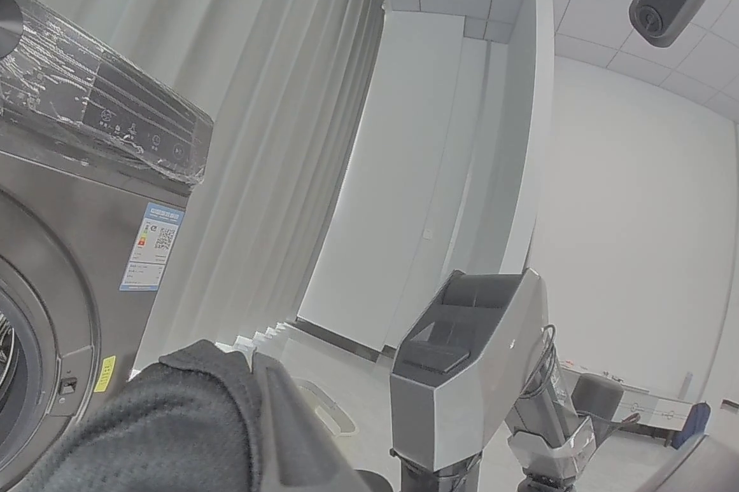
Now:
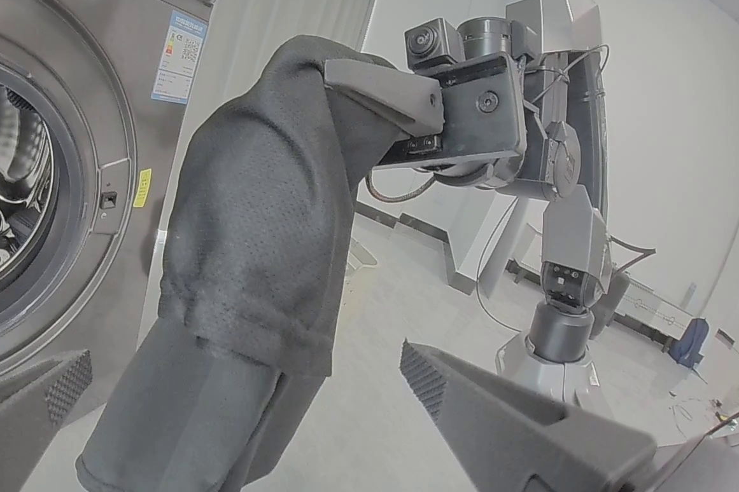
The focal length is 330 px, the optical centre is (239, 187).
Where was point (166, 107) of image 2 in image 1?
[135, 296]
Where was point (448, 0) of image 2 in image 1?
[425, 135]
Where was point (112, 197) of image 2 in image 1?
[72, 382]
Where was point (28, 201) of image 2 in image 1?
out of view
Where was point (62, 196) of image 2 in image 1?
[21, 373]
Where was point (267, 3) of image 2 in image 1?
[252, 147]
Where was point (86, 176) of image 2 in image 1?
[46, 366]
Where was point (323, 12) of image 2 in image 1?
[306, 152]
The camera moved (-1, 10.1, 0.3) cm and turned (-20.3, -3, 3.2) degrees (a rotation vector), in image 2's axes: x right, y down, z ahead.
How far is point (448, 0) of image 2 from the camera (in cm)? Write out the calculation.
Match in image 1: (425, 135)
Lens distortion: too large to triangulate
Estimated depth ≈ 206.2 cm
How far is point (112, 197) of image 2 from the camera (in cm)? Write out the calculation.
Match in image 1: (72, 382)
Lens distortion: too large to triangulate
Estimated depth ≈ 41.0 cm
